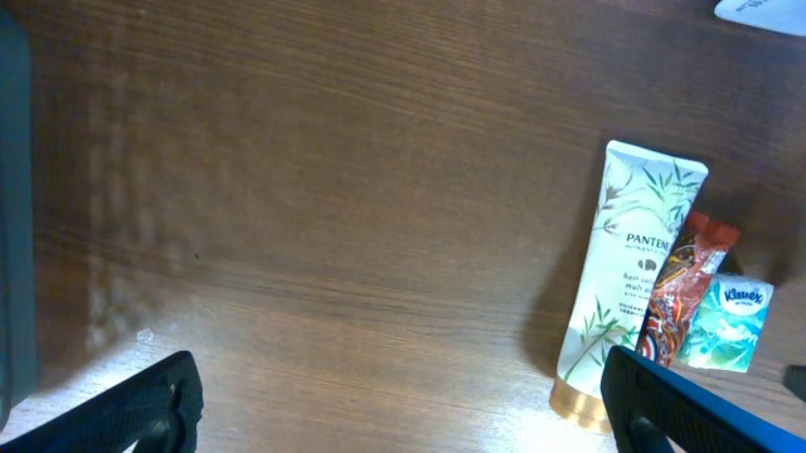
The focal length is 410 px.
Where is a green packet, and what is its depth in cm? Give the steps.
Position in the image: (723, 335)
Opposite edges: (711, 367), (742, 276)
Size in pixels = √((742 − 711)² + (367 − 276)²) = 96 px
Physical size ≈ 7.7 cm
Depth = focal length × physical size ÷ size in pixels = 410 × 7.7 ÷ 96 = 32.9 cm
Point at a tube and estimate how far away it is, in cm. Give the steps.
Position in the image: (650, 180)
Opposite edges: (588, 426), (658, 153)
Size in pixels = √((658 − 588)² + (426 − 153)²) = 282 px
Physical size ≈ 21.1 cm
Depth = focal length × physical size ÷ size in pixels = 410 × 21.1 ÷ 282 = 30.7 cm
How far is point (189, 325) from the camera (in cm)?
34.0
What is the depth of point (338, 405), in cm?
35.7
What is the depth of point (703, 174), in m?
0.304
